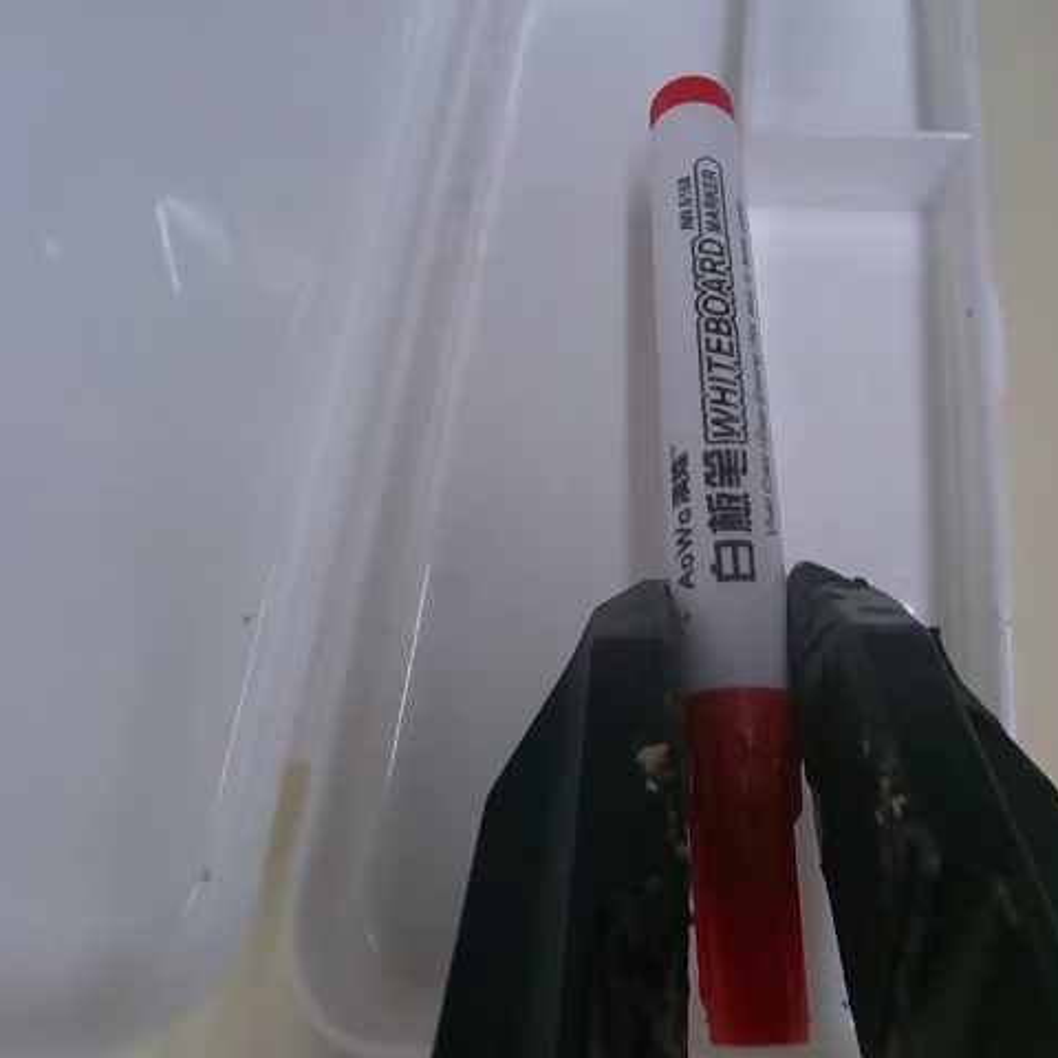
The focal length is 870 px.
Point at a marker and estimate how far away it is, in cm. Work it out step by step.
Location: (719, 472)
Endpoints: (671, 565), (780, 557)
Size in pixels = sqrt((780 - 671)**2 + (565 - 557)**2) = 109 px
Physical size ~ 1.2 cm
Depth = focal length * physical size / size in pixels = 870 * 1.2 / 109 = 9.6 cm
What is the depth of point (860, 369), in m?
0.142
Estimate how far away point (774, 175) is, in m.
0.151
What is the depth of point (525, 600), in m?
0.131
